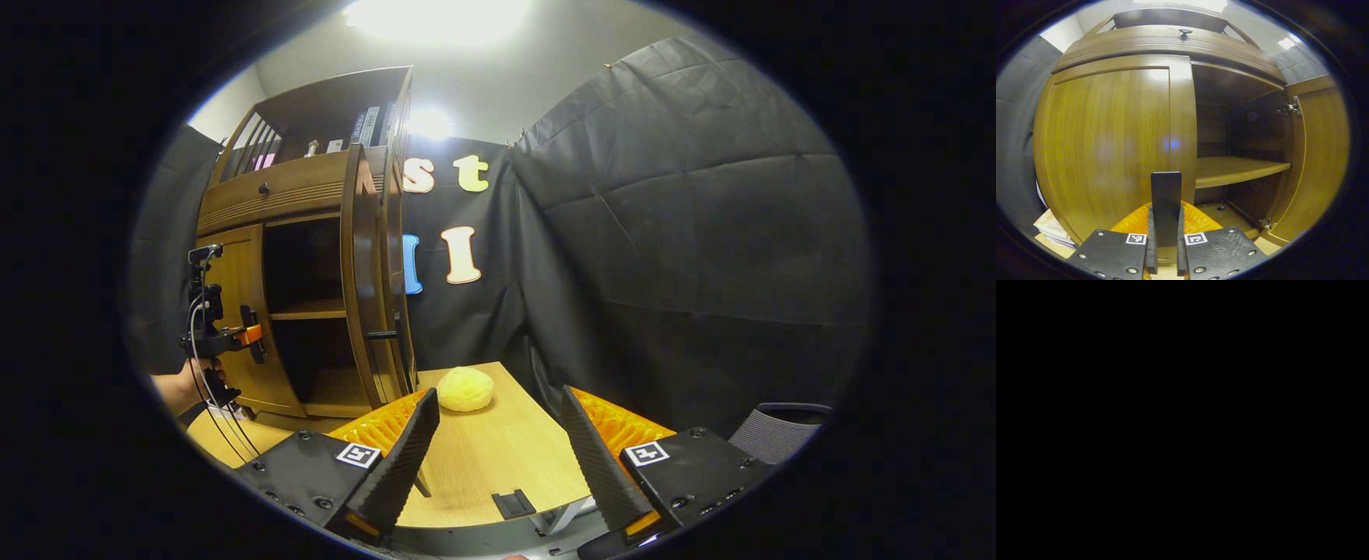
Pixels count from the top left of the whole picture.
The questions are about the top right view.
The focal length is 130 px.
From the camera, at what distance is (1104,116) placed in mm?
155

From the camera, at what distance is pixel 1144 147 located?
16.6cm

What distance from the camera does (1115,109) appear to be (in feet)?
0.521

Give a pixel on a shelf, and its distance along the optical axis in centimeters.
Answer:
(1234,171), 23.7 centimeters

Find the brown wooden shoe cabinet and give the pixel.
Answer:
(1164, 42)

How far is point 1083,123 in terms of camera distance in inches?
5.73

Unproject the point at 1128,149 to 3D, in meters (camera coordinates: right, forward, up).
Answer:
(-0.075, 0.161, -0.014)

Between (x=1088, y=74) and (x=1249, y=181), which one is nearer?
(x=1088, y=74)

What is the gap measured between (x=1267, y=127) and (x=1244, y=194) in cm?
33.0

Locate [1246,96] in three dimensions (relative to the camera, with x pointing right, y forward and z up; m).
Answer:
(0.242, 0.388, 0.179)

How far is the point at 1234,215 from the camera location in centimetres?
44.1

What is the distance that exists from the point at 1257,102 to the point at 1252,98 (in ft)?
0.100

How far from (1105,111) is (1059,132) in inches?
3.85

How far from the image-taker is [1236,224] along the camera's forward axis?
14.47 inches

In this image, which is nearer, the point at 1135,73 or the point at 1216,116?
the point at 1135,73

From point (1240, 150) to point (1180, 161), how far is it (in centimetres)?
45.1

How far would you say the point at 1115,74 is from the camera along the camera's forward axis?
159 mm

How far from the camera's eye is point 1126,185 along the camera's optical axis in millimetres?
158
